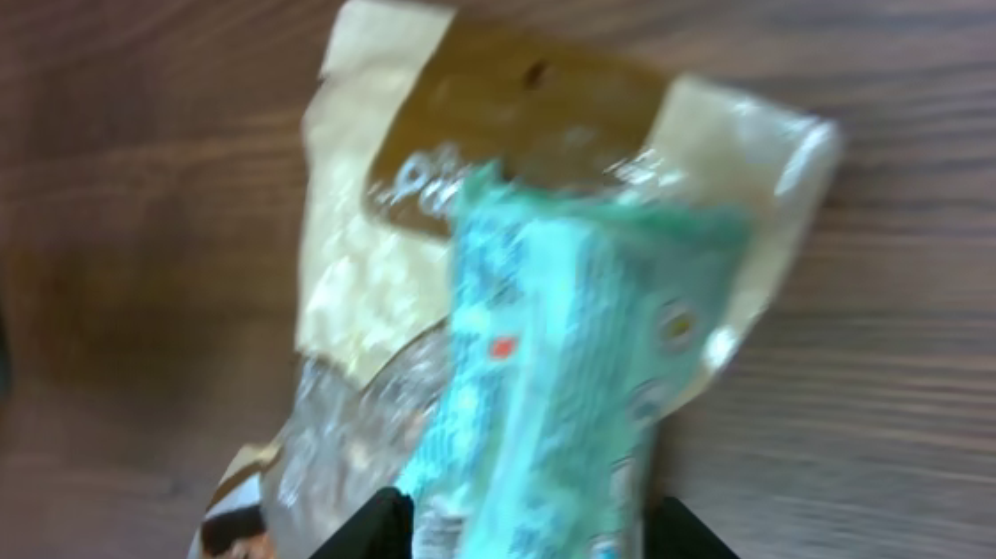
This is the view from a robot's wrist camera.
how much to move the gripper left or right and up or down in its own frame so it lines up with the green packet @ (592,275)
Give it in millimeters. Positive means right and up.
11, 25
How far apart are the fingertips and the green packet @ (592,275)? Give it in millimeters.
55
